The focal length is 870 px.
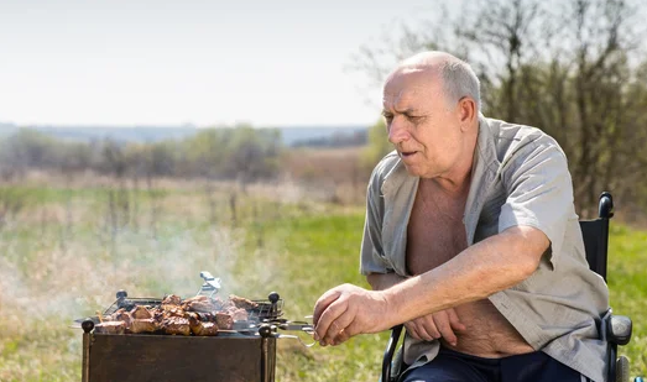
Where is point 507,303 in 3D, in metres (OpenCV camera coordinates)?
(0.55, 0.34, 2.57)

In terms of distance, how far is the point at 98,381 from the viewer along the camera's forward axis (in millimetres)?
2318

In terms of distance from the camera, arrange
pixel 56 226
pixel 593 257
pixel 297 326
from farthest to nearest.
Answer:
pixel 56 226, pixel 593 257, pixel 297 326

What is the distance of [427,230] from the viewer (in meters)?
2.85

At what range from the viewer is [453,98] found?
8.38 ft

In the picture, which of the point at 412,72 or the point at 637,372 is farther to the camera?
the point at 637,372

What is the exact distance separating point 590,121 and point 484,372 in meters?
12.8

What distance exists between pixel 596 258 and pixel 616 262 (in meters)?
7.35

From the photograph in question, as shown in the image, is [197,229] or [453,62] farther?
[197,229]

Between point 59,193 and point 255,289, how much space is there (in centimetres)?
880

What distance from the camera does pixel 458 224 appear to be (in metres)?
2.80

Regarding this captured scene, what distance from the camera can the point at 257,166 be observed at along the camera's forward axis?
2368 centimetres

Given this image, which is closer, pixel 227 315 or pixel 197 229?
pixel 227 315

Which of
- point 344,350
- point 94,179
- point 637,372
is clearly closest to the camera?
point 637,372

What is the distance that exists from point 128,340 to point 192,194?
1622 cm

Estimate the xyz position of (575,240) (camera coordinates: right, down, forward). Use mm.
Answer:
(780, 153, 2664)

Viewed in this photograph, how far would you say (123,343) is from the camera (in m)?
2.30

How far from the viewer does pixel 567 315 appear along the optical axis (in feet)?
8.58

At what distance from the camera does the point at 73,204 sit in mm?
14404

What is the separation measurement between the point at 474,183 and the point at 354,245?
10035 mm

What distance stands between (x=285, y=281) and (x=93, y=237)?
2839 millimetres

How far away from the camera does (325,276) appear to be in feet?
31.1

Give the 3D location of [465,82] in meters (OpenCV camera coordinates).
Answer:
(0.43, -0.33, 2.58)
